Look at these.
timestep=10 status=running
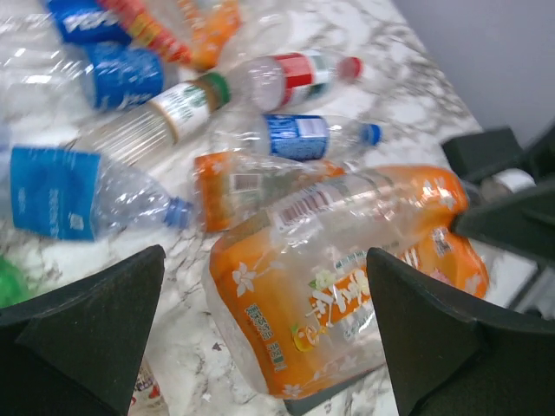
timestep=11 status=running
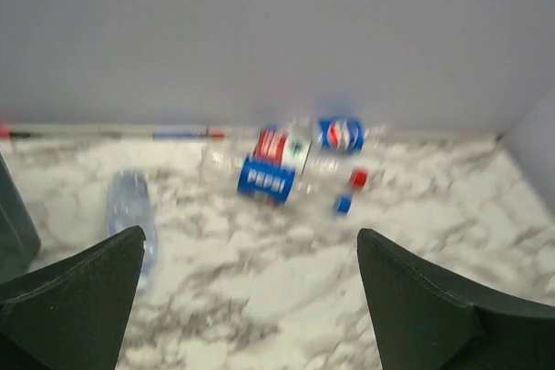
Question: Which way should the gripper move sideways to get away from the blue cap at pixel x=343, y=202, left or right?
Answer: Left.

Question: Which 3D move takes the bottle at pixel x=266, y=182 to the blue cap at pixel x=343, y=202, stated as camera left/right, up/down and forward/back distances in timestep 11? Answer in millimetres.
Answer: Right by 114 mm, down by 31 mm and forward by 15 mm.

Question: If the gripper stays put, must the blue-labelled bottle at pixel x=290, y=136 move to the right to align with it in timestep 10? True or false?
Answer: False.

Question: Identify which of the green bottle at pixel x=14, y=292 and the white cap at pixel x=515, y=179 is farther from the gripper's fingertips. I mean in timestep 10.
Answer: The green bottle.

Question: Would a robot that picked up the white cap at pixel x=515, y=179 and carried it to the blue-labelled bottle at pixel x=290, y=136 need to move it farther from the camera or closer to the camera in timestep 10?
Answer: Farther.

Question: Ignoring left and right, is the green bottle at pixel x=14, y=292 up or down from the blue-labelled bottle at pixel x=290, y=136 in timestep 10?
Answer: Down.

